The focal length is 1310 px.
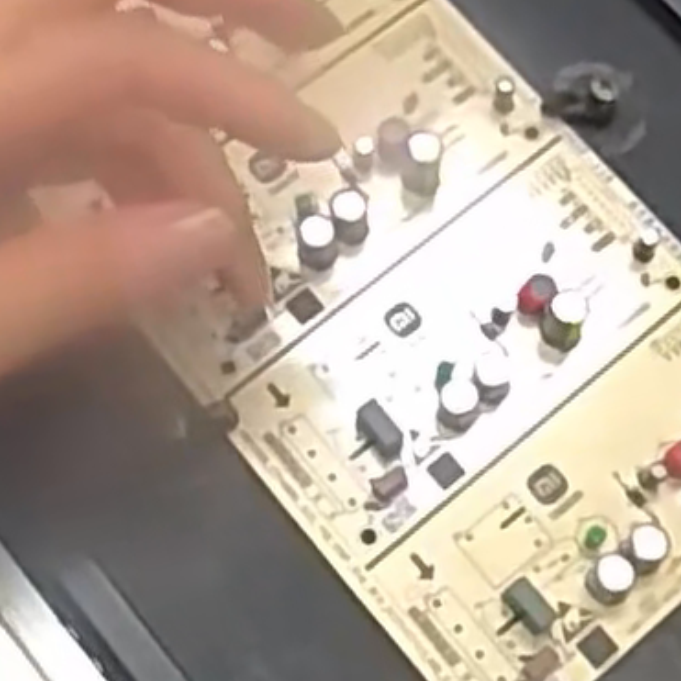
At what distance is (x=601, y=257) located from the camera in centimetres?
34.6

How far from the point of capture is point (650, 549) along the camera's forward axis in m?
0.311

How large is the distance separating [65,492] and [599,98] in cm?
17.3

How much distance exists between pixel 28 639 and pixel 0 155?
13.1 cm

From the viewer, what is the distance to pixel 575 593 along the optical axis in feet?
1.047

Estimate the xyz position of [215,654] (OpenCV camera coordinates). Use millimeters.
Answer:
(-30, 75, 316)

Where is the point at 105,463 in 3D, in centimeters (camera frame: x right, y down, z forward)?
(-5.8, 3.0, 32.5)

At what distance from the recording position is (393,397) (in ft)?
1.104

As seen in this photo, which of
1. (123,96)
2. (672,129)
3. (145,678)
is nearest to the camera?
(123,96)

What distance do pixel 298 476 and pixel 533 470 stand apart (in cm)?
5.9

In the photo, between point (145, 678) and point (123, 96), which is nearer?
point (123, 96)

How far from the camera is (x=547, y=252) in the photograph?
346mm

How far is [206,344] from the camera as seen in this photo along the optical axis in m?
0.340

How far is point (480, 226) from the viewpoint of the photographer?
0.348 meters

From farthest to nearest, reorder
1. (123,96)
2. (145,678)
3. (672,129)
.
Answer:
1. (672,129)
2. (145,678)
3. (123,96)

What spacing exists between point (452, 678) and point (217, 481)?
0.075 m

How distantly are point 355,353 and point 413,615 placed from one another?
0.069 metres

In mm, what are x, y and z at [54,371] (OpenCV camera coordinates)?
(-70, 8, 324)

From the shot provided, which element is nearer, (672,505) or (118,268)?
(118,268)

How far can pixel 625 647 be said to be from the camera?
31.6cm

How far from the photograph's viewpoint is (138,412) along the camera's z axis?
328mm

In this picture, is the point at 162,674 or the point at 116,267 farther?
the point at 162,674

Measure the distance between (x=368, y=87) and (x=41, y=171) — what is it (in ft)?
0.472
